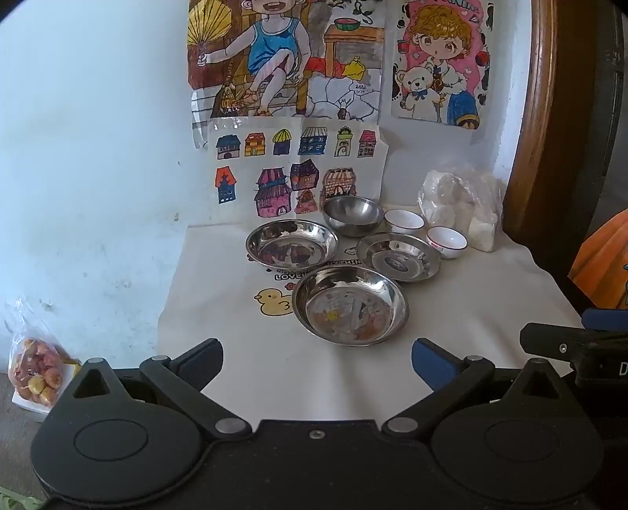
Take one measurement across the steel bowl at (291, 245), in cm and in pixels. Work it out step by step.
True size ≈ 17.3 cm
Edge pixels: (245, 243), (337, 247)
Apparent size = √((337 − 245)² + (247 − 243)²) = 92 px
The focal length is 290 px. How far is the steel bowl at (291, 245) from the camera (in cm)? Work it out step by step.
Depth = focal length × true size ÷ apparent size = 290 × 17.3 ÷ 92 = 54.5 cm
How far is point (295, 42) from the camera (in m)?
0.424
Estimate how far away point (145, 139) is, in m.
0.472
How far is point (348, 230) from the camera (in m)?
0.566
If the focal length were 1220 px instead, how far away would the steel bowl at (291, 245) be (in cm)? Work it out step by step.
Depth = focal length × true size ÷ apparent size = 1220 × 17.3 ÷ 92 = 229.4 cm
